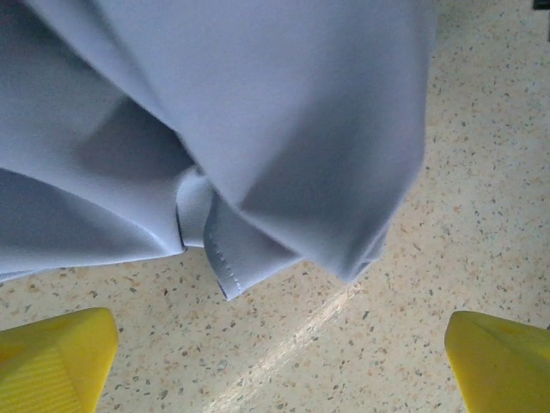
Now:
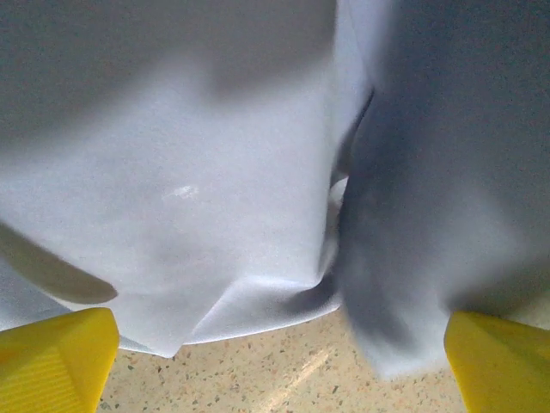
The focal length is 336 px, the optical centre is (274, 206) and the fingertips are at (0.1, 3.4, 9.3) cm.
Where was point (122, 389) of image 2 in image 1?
[125, 312]
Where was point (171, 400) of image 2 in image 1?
[181, 324]
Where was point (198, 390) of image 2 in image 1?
[210, 314]
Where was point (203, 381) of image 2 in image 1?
[216, 305]
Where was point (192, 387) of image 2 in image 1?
[204, 311]
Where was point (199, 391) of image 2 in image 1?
[212, 315]
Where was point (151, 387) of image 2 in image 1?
[158, 311]
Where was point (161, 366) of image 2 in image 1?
[167, 288]
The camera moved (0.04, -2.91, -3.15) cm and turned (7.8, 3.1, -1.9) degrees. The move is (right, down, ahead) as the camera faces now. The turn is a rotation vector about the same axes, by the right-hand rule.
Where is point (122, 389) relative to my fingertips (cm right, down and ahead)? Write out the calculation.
In image 1: (125, 312)
Lens distortion: small
Corrected for the turn = (125, 312) rotated by (-7.8, -3.1, 1.9) degrees = (89, 363)
Parallax in x = 89 - 122 = -33 px
Pixels from centre = 89 - 274 = -185 px
Depth = (focal length × move right - pixels from centre × move ahead) / parallax = (336 × 0.04 - (-185) × (-3.15)) / (-33) = (13.44 - 582.75) / (-33) = -569.31 / (-33) = 17.3 cm
Right of the camera ≈ -8.0 cm
Down from the camera ≈ 9.6 cm
From the fingertips = (right, down, depth) - fingertips = (-8.0, 9.6, 17.3) - (0.1, 3.4, 9.3) = (-8.1, 6.2, 8.0) cm
Between the fingers? no
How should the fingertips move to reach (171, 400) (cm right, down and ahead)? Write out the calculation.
In image 1: (181, 324)
Lens distortion: small
Corrected for the turn = (181, 324) rotated by (-7.8, -3.1, 1.9) degrees = (150, 377)
Parallax in y = 377 - 400 = -23 px
Pixels from centre = 377 - 206 = 171 px
Depth = (focal length × move down - pixels from centre × move ahead) / parallax = (336 × (-2.91) - 171 × (-3.15)) / (-23) = (-977.76 - (-538.65)) / (-23) = -439.11 / (-23) = 19.1 cm
Right of the camera ≈ -6.0 cm
Down from the camera ≈ 11.2 cm
From the fingertips = (right, down, depth) - fingertips = (-6.0, 11.2, 19.1) - (0.1, 3.4, 9.3) = (-6.1, 7.8, 9.8) cm
Between the fingers? no
